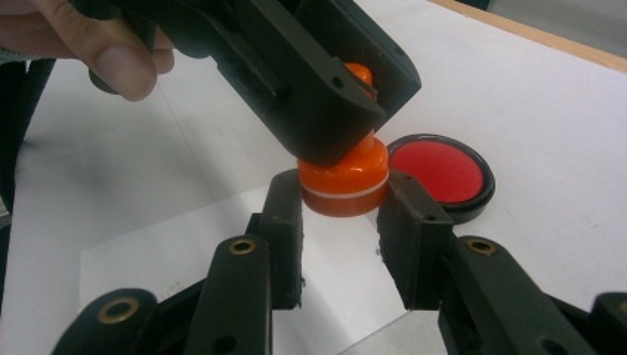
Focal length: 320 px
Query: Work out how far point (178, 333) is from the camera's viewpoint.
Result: About 6.2 centimeters.
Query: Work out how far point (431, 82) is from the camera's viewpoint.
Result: About 29.6 centimeters.
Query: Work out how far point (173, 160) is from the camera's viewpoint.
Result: About 22.1 centimeters.
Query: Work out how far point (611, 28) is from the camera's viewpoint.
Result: About 118.0 centimeters.
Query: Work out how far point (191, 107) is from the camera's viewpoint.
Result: About 26.7 centimeters.
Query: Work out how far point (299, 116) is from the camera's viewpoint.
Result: About 7.2 centimeters.
